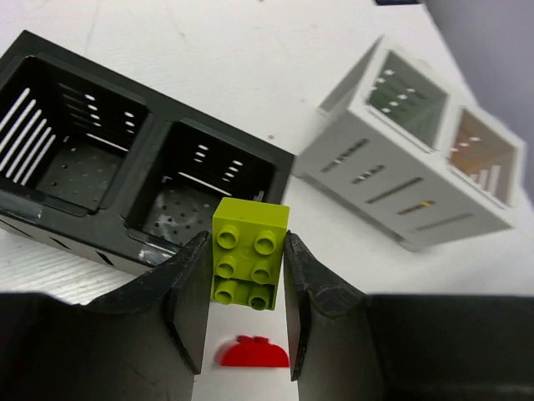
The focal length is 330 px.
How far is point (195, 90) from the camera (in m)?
0.37
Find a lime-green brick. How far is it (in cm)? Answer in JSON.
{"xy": [249, 229], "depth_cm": 13.5}
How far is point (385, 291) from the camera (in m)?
0.38
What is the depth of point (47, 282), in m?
0.28
